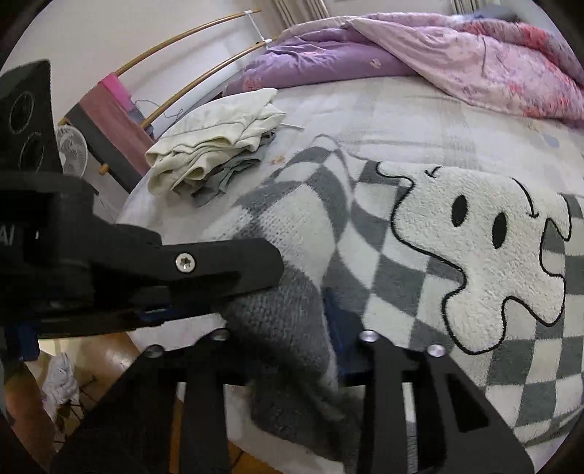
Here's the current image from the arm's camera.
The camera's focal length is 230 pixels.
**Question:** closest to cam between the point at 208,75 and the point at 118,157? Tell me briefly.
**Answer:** Going with the point at 118,157.

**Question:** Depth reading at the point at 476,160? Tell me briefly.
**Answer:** Roughly 25.3 cm from the viewpoint.

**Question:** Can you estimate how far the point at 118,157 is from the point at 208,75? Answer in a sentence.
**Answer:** My estimate is 101.6 cm.

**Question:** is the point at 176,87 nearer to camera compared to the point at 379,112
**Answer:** Nope

